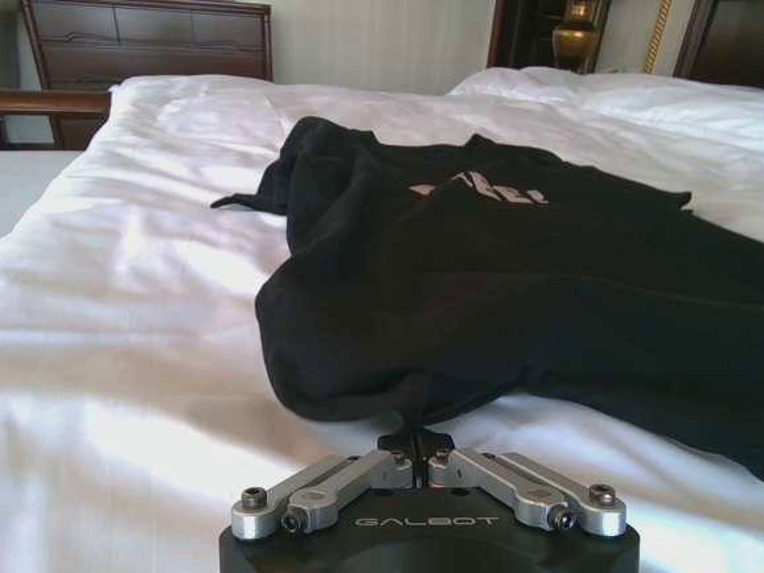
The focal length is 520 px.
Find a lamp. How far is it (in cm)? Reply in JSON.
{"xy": [573, 38], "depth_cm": 240.8}
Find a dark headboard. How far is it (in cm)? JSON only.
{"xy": [743, 42], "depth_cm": 189.1}
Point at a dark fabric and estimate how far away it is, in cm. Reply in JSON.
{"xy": [382, 273], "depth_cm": 32.5}
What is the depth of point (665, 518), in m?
0.202
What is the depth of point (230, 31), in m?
2.696
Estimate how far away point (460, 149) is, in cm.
72.6
